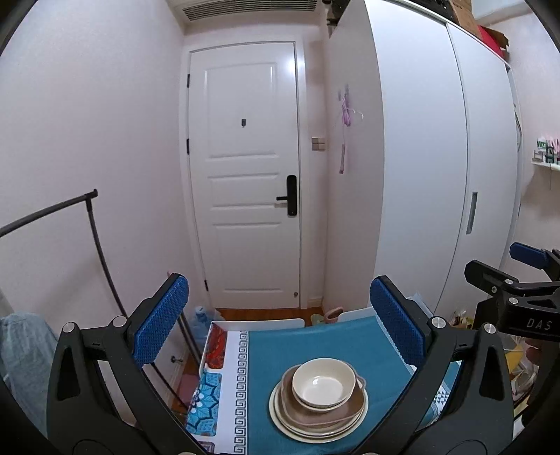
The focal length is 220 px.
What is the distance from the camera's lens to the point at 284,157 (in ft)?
4.436

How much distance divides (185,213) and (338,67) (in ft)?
4.320

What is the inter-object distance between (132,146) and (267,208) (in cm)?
92.4

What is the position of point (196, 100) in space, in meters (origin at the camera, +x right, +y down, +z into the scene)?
(-0.589, -0.846, 1.238)

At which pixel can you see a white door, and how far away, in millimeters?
(245,175), 1378 millimeters

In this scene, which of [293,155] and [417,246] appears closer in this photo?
[417,246]

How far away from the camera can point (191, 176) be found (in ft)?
4.486

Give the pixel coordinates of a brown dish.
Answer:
[329, 418]

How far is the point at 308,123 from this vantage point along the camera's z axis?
4.200 ft

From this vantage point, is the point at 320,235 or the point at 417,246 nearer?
the point at 417,246

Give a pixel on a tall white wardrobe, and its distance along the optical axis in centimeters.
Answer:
[438,175], 62.1 centimeters

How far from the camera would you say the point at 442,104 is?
1.769ft

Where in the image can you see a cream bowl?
(324, 383)

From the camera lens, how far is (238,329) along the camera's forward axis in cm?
53.2

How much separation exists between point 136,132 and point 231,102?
0.693 m

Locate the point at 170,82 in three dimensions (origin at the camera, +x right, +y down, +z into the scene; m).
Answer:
(-0.715, -0.896, 1.032)

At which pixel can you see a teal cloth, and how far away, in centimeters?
(315, 340), 50.3 centimeters

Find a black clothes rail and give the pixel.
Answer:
(95, 228)

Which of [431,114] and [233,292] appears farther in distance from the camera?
[233,292]

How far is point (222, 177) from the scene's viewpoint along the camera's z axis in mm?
1376

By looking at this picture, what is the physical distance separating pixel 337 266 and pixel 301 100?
3.517 feet

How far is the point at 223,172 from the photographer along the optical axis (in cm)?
136.8

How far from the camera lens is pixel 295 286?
5.199 feet
